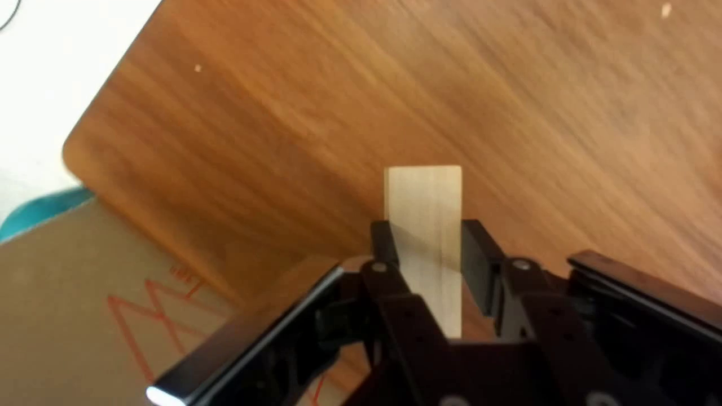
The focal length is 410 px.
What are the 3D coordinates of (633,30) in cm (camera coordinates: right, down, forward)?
(13.1, -8.3, 19.9)

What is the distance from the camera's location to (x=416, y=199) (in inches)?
7.04

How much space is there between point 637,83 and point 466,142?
86 mm

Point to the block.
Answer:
[426, 194]

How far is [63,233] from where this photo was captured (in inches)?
8.48

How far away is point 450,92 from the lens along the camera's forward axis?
0.21 meters

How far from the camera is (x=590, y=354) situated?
8.4cm

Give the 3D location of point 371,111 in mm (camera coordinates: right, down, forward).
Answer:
(5, -48, 217)

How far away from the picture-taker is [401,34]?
207 mm

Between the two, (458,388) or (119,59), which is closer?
(458,388)

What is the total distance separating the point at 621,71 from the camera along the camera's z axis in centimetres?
20.3

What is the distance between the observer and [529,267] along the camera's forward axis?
0.417ft

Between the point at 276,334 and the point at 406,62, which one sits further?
the point at 406,62

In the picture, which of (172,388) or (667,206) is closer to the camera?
(172,388)

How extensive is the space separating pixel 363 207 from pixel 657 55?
16.3cm

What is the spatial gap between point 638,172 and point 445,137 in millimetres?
101

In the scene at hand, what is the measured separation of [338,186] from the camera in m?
0.23

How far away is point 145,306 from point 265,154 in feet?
0.33
